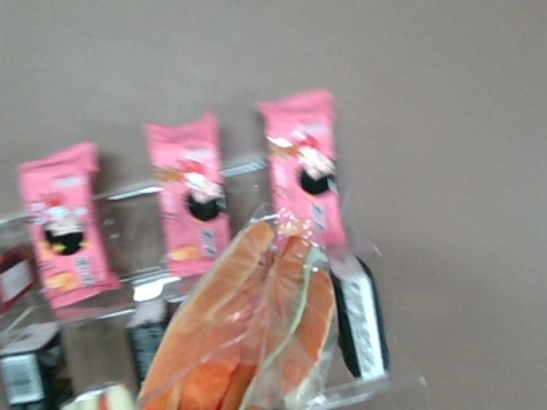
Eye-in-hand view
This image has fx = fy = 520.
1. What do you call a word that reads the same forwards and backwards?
A word that reads the same both ways is called a palindrome.
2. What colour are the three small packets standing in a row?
The three packets are pink.
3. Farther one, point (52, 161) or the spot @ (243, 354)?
Point (52, 161) is further.
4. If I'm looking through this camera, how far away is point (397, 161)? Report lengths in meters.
Somewhere near 0.478 metres.
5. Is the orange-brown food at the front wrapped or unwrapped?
It is wrapped in a clear plastic bag.
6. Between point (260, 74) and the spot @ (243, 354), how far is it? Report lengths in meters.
0.354 metres or so.
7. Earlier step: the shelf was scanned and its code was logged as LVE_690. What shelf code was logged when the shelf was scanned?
LVE_690
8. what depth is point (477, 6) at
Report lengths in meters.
0.474 metres.
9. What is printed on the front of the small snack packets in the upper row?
They have a cartoon-like figure with a dark round shape printed on them.
